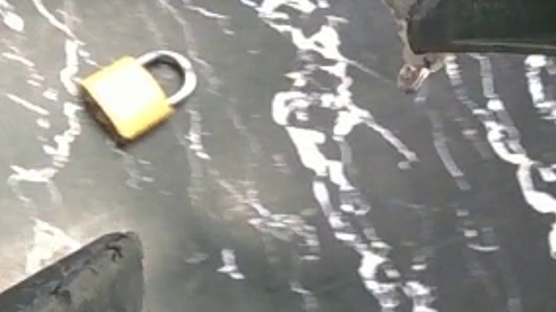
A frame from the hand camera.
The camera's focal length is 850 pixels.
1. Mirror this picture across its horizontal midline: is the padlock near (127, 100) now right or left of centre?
Left
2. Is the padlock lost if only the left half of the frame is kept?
No
